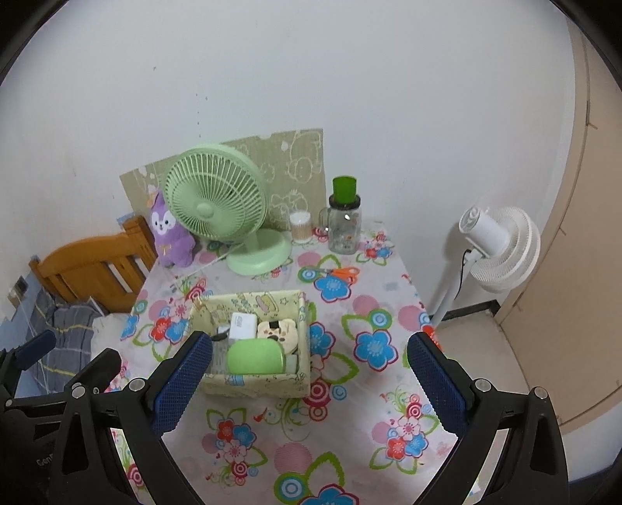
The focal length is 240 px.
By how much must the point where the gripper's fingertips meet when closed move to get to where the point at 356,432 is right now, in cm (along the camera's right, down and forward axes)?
(7.1, 21.7, 16.6)

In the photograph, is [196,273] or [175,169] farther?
[196,273]

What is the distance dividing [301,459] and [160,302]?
489mm

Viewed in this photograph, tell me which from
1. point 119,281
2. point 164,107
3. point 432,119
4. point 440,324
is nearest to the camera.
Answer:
point 164,107

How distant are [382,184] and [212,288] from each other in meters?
0.53

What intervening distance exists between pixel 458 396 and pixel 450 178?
0.74 metres

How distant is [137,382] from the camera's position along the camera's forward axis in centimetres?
6.2

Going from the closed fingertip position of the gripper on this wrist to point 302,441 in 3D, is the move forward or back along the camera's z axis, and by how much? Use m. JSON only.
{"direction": "forward", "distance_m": 0.163}

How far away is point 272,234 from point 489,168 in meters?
0.74

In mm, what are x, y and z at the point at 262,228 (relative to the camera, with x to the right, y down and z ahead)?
(-134, -105, 667)

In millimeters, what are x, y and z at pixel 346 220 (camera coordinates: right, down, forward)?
(82, -102, 525)

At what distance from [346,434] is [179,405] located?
1.056ft

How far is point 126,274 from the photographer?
0.72 meters

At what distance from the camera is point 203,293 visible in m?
0.54

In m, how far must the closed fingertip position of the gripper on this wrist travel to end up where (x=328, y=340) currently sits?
0.31

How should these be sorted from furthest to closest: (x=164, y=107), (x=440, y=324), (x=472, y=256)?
(x=440, y=324)
(x=472, y=256)
(x=164, y=107)

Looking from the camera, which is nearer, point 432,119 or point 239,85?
point 239,85

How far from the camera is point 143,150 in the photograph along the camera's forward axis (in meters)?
0.48

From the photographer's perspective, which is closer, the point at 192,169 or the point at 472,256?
the point at 192,169

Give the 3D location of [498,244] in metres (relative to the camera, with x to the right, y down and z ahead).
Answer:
(0.559, -0.063, 0.546)

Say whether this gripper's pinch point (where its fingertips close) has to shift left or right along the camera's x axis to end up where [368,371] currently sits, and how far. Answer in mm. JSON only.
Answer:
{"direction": "right", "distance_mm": 99}

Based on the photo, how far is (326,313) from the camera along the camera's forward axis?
0.47 meters

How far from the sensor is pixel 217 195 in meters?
0.38

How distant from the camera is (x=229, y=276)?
1.882ft

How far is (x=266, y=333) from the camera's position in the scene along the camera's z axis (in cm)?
40.0

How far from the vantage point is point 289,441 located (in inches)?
11.55

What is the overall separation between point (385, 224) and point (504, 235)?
390mm
